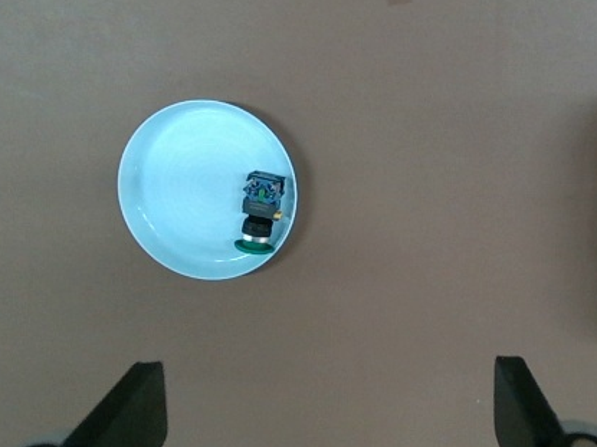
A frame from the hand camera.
Q1. Would you say the switch located at [262, 212] is less than 20 centimeters from the gripper's fingertips?
A1. No.

